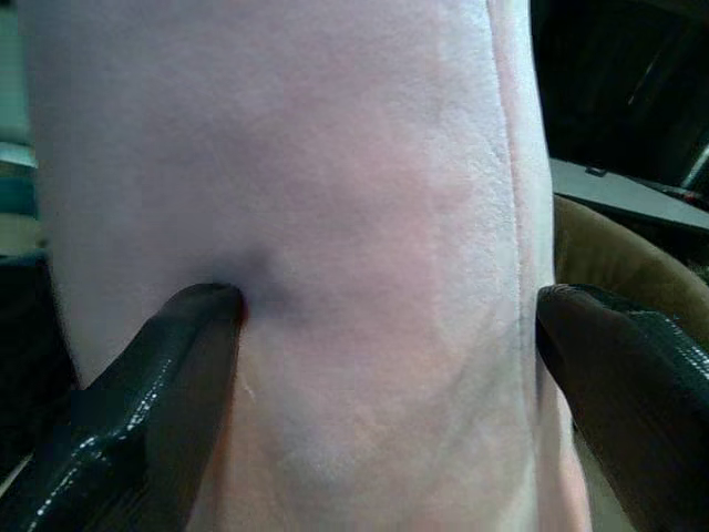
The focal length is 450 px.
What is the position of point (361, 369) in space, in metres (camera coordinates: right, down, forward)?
(0.002, 0.021, 0.088)

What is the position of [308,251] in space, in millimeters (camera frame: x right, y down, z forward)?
(-8, -2, 86)

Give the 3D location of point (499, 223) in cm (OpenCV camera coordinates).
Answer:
(2.9, -0.8, 9.0)

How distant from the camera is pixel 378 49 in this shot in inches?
3.09

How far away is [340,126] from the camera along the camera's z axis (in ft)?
0.263

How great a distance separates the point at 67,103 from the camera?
0.085 metres

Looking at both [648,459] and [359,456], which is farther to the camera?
[359,456]

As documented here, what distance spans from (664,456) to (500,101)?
0.215ft

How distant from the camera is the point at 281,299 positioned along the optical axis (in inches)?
3.53

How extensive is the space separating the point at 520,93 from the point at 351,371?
0.212 ft

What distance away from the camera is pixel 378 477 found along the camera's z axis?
9.0 cm

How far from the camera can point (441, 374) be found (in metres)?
0.088

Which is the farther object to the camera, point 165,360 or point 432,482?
point 432,482

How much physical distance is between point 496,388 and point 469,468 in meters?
0.018

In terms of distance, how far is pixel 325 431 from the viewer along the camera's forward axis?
0.291ft

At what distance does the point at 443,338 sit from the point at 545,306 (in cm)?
2.1

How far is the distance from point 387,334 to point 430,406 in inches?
0.67

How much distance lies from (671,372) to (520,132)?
50mm

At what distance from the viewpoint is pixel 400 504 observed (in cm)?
9.2

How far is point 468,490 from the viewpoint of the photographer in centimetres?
9.5

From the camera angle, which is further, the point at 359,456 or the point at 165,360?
the point at 359,456
